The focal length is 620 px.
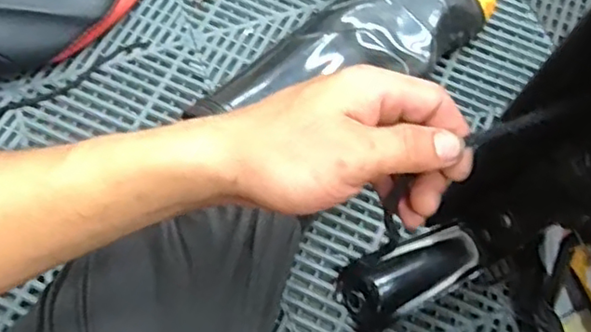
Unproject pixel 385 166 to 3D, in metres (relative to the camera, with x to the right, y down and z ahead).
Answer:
(0.041, 0.000, 0.278)

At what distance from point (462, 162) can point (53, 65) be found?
53.3cm

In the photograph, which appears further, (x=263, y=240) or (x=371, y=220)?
(x=371, y=220)

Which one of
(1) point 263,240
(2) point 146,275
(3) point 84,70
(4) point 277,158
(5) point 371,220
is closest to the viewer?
(4) point 277,158

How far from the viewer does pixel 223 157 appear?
0.28 metres

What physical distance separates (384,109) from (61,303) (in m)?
0.28

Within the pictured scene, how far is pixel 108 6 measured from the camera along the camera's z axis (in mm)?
680

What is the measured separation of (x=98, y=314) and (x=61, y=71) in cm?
34.7

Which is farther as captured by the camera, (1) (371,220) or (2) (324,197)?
(1) (371,220)

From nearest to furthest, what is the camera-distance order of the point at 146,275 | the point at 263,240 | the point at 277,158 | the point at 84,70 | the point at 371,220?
1. the point at 277,158
2. the point at 146,275
3. the point at 263,240
4. the point at 371,220
5. the point at 84,70

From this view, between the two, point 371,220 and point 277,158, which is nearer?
point 277,158

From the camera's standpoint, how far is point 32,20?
2.099 ft

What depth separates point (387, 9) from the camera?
630 mm

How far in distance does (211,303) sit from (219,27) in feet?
1.16

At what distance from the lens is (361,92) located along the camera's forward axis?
11.26 inches

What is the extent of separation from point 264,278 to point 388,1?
1.023ft

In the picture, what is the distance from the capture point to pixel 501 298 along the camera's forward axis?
0.59 m

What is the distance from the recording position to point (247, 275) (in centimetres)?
50.5

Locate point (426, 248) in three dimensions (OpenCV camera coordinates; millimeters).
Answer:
(121, 75, 562)

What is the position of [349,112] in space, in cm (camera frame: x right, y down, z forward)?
(2.5, -2.5, 28.2)

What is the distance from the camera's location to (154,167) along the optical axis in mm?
285

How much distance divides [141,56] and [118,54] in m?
0.02

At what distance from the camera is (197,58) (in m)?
0.70
